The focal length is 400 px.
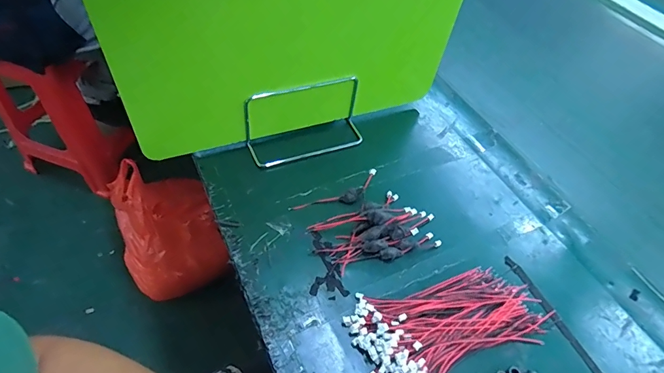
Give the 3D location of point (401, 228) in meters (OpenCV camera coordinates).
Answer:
(0.075, 0.046, 0.443)

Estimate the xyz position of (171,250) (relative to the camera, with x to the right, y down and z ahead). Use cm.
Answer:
(-38.8, 15.3, 93.3)

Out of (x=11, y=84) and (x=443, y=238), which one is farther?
(x=11, y=84)

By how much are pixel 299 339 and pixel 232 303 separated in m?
0.70

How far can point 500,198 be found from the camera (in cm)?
50.1

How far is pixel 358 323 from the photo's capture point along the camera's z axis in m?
0.38

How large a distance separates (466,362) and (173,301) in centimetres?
88.4

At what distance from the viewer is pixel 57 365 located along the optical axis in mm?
291

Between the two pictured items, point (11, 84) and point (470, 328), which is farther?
point (11, 84)

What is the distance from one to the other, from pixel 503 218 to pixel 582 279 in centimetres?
9.7

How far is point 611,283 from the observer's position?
1.454ft

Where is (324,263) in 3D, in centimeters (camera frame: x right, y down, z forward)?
(-0.9, 8.1, 42.1)

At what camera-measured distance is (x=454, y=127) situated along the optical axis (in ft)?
1.84

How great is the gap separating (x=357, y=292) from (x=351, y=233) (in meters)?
0.07

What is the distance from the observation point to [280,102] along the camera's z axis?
1.559 ft

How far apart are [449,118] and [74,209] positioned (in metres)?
1.15

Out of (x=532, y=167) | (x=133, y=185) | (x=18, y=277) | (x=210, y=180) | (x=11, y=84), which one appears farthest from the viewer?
(x=11, y=84)

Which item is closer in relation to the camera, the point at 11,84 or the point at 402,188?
the point at 402,188

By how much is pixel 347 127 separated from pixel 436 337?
0.943ft

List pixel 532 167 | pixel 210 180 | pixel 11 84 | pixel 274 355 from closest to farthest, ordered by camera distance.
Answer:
1. pixel 274 355
2. pixel 210 180
3. pixel 532 167
4. pixel 11 84

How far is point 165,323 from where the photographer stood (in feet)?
3.41

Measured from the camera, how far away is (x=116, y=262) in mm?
1101

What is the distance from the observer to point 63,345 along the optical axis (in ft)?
1.01
